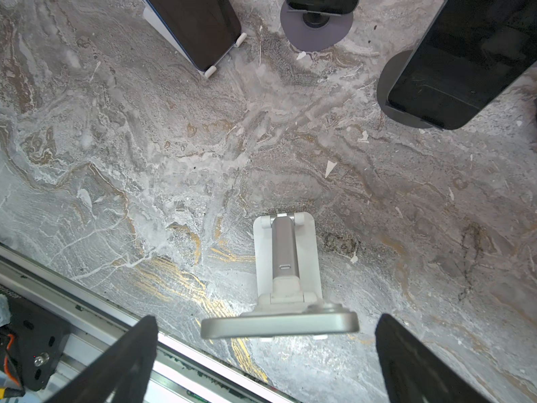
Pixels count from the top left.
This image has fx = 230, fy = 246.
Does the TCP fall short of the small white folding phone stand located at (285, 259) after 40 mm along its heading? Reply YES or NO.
YES
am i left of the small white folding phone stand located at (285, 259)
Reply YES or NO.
YES
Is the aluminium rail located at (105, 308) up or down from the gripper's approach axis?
down
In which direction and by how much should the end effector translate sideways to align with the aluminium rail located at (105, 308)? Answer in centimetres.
left by 18.3 cm
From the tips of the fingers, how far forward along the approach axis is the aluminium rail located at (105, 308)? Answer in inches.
4.7 in
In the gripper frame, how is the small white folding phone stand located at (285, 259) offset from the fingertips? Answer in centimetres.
right by 1.8 cm, down by 4.0 cm, forward by 8.5 cm
